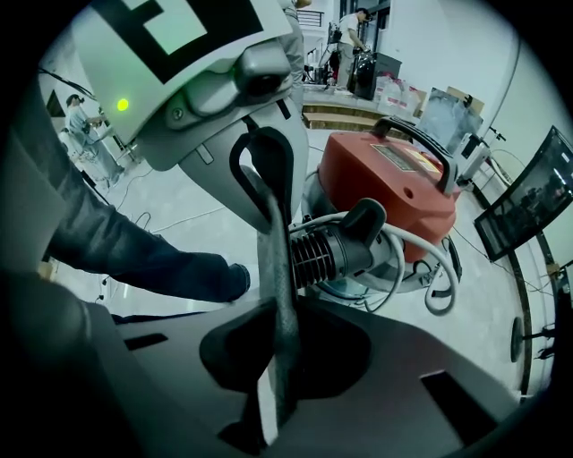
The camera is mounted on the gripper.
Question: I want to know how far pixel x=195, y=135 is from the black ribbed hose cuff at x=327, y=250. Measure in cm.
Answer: 13.9 centimeters

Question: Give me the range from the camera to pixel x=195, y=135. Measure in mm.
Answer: 69 millimeters

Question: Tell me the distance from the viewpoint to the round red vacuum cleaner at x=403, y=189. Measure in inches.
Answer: 3.9 inches

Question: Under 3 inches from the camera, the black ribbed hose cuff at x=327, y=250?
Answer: no

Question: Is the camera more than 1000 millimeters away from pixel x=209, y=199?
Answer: no

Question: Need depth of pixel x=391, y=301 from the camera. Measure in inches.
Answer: 16.5 inches

